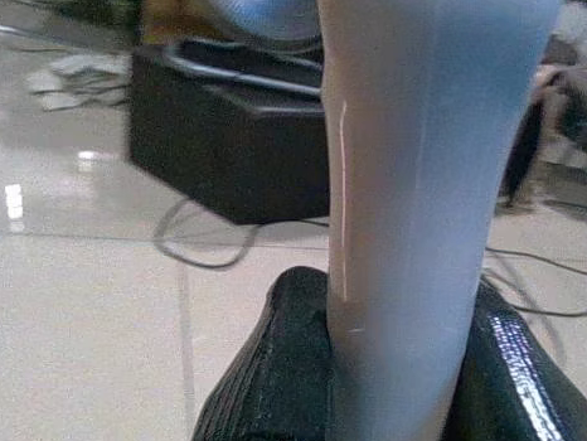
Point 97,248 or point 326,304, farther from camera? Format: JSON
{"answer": "point 97,248"}
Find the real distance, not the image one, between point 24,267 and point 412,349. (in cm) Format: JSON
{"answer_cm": 97.8}
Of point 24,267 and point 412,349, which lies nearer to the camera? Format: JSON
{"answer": "point 412,349"}
